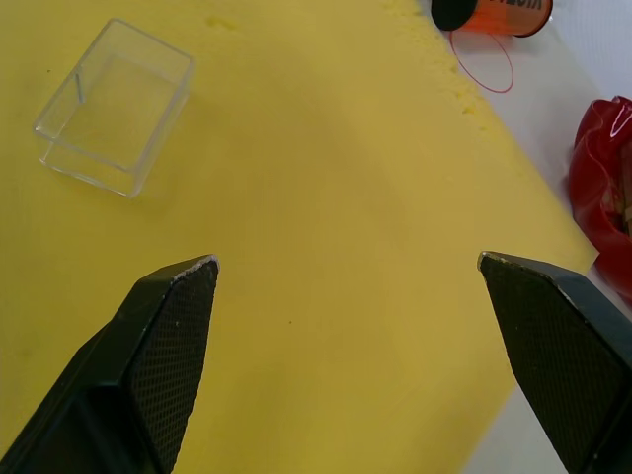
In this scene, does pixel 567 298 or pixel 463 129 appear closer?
pixel 567 298

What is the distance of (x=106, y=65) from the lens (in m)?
0.160

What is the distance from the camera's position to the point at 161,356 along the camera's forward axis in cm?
6.6

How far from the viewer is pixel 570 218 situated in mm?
289

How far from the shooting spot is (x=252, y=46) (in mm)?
202

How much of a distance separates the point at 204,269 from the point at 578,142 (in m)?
0.350

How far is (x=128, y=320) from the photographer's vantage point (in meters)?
0.065

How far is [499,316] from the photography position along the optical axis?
9.3 cm

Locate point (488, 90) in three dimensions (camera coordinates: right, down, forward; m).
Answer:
(0.138, -0.119, 0.321)

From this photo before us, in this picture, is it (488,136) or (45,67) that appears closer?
(45,67)

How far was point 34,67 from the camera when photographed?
0.482ft

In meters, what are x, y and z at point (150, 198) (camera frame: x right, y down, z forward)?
(-0.065, -0.014, 0.149)

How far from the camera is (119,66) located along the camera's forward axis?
16.3 cm

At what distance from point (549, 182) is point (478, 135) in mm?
96

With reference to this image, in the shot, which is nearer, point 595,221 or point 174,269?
point 174,269

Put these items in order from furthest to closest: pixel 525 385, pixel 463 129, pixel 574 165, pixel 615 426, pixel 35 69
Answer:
pixel 574 165
pixel 463 129
pixel 35 69
pixel 525 385
pixel 615 426

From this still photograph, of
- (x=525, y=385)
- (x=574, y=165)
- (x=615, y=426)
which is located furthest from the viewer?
(x=574, y=165)

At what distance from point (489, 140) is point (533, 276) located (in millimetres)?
224

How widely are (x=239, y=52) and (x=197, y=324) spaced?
0.159m

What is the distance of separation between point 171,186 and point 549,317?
0.134 m

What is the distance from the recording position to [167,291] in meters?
0.071

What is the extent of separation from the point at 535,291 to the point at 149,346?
72 mm

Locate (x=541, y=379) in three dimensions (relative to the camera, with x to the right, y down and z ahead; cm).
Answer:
(4.3, 2.8, 7.6)
